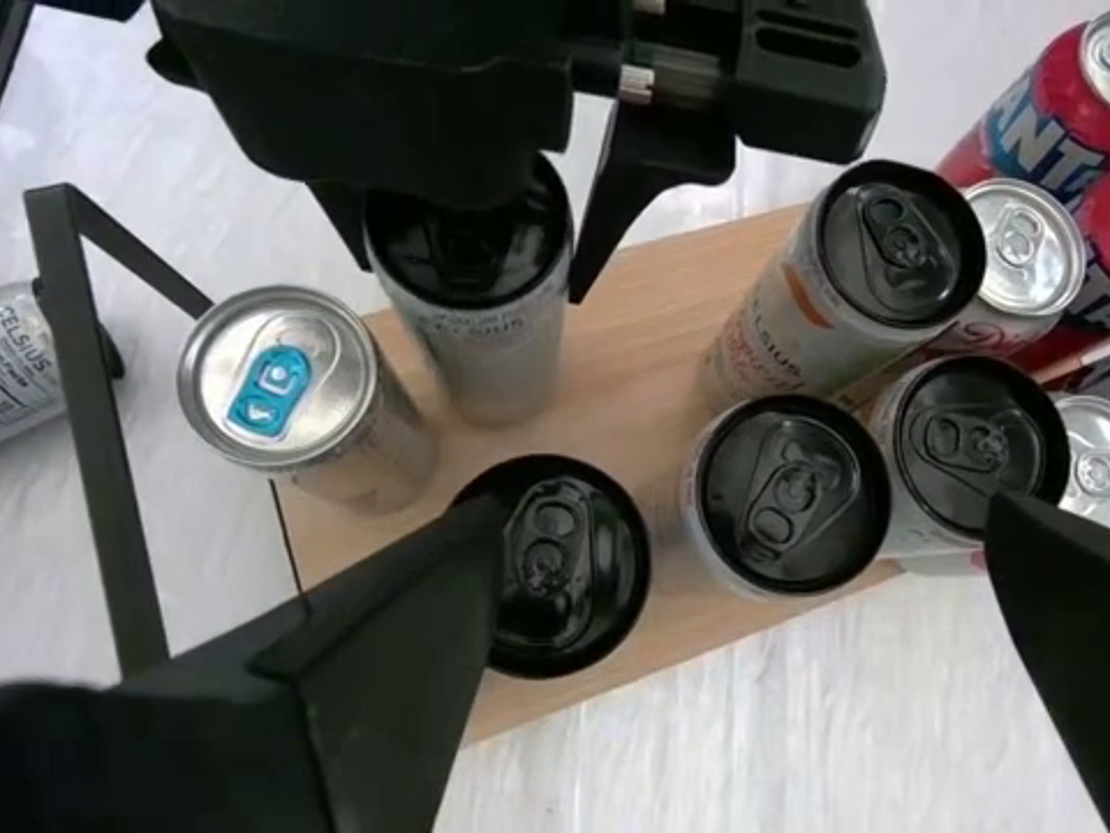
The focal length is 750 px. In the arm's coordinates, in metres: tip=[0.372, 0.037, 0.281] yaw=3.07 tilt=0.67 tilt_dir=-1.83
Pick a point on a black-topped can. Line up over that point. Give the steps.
Black-topped can: at (574, 586)
Going straight down, the gripper lands at: (662, 586)
Gap right in the image ≈ -0.022 m
Gap up in the image ≈ -0.001 m
Image right, in the arm's axes = (cos(yaw), sin(yaw)) = (cos(3.07), sin(3.07)) = (-0.997, 0.072)
Image up, in the arm's axes = (-sin(yaw), cos(yaw)) = (-0.072, -0.997)
Move = gap right × image right + gap up × image up = -0.022 × (-0.997, 0.072) + (-0.001) × (-0.072, -0.997) = (0.022, -0.001) m
Goal = tip + move = (0.372, 0.037) + (0.022, -0.001) = (0.394, 0.036) m
Distance to move = √(0.022² + (-0.001)²) = 0.022 m
Already lined up (within 0.02 m)? 0.022 ≥ 0.02, so no
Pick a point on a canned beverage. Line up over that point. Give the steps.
Canned beverage: at (292, 394)
Going straight down, the gripper lands at: (662, 586)
Gap right in the image ≈ -0.102 m
Gap up in the image ≈ 0.053 m
Image right, in the arm's axes = (cos(yaw), sin(yaw)) = (cos(3.07), sin(3.07)) = (-0.997, 0.072)
Image up, in the arm's axes = (-sin(yaw), cos(yaw)) = (-0.072, -0.997)
Move = gap right × image right + gap up × image up = -0.102 × (-0.997, 0.072) + 0.053 × (-0.072, -0.997) = (0.098, -0.060) m
Goal = tip + move = (0.372, 0.037) + (0.098, -0.060) = (0.470, -0.023) m
Distance to move = √(0.098² + (-0.060)²) = 0.115 m
Already lined up (within 0.02 m)? 0.115 ≥ 0.02, so no
